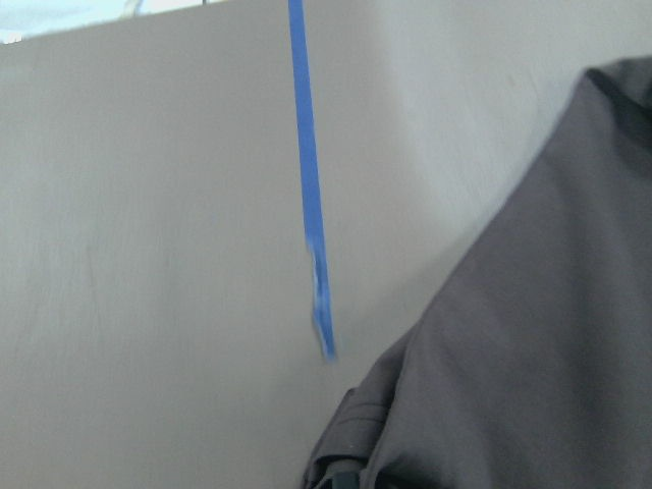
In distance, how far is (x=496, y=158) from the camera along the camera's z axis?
0.831ft

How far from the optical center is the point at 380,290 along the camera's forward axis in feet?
0.759

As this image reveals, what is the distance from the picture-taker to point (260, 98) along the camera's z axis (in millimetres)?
296

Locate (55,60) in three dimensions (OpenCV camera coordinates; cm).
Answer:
(-19.6, -13.5, 34.1)

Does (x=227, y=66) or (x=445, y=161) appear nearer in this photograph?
(x=445, y=161)

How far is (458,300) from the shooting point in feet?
0.704

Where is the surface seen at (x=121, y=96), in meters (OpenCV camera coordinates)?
(-0.136, -0.101, 0.316)

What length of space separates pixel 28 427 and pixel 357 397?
0.166 m

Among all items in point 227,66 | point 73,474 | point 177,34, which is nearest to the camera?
point 73,474

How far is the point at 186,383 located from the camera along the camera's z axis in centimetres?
22.6

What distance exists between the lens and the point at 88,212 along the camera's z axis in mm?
278

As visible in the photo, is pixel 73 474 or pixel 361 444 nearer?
pixel 361 444

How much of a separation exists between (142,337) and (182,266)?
42 mm

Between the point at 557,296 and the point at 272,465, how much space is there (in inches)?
5.74

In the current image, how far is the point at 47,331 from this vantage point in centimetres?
24.9

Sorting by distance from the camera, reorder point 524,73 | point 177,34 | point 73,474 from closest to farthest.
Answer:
point 73,474, point 524,73, point 177,34

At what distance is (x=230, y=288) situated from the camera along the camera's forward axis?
24.4cm

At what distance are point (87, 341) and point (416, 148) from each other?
7.97 inches

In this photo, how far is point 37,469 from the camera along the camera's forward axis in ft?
0.719

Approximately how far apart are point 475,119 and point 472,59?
0.149 feet

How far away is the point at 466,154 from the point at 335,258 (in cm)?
9.2

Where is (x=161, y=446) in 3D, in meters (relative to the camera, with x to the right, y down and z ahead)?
(-0.075, 0.091, 0.215)
